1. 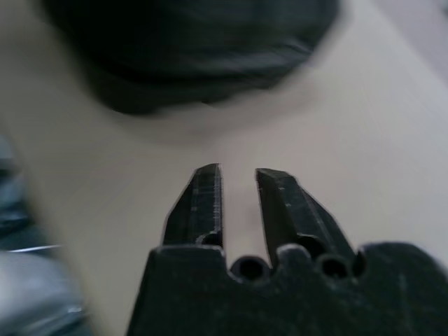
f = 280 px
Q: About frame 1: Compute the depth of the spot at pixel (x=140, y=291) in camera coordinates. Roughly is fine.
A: The distance between the lens and the spot at pixel (x=140, y=291) is 55 millimetres.
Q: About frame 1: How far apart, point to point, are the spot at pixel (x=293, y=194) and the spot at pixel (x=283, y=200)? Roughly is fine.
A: The distance of the spot at pixel (x=293, y=194) from the spot at pixel (x=283, y=200) is about 4 millimetres.
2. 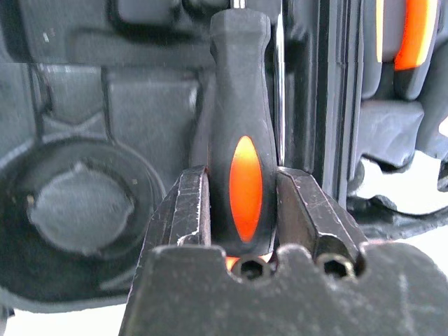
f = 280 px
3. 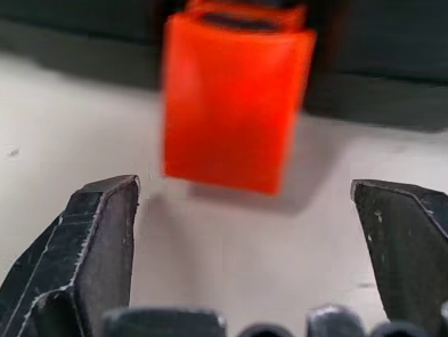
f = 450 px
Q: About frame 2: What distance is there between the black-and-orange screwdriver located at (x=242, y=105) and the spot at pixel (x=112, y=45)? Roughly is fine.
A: Between the black-and-orange screwdriver located at (x=242, y=105) and the spot at pixel (x=112, y=45), the distance is 56 millimetres.
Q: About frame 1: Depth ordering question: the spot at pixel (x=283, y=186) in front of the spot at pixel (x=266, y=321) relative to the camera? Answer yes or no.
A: No.
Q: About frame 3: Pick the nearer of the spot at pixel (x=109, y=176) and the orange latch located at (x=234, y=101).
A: Between the spot at pixel (x=109, y=176) and the orange latch located at (x=234, y=101), the one closer to the camera is the orange latch located at (x=234, y=101).
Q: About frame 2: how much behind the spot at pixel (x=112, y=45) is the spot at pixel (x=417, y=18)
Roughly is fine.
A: Along the optical axis, the spot at pixel (x=417, y=18) is offset behind the spot at pixel (x=112, y=45) by 43 millimetres.
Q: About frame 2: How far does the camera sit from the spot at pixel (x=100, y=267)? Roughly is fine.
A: The distance between the lens and the spot at pixel (x=100, y=267) is 107 millimetres.
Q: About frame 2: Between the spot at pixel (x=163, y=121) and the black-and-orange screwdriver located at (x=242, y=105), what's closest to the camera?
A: Between the black-and-orange screwdriver located at (x=242, y=105) and the spot at pixel (x=163, y=121), the nearer to the camera turns out to be the black-and-orange screwdriver located at (x=242, y=105).
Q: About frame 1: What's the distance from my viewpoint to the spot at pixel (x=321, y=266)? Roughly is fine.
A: The camera depth at the spot at pixel (x=321, y=266) is 62 millimetres.
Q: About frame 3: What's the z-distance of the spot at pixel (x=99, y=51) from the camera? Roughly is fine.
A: The distance between the camera and the spot at pixel (x=99, y=51) comes out to 110 millimetres.
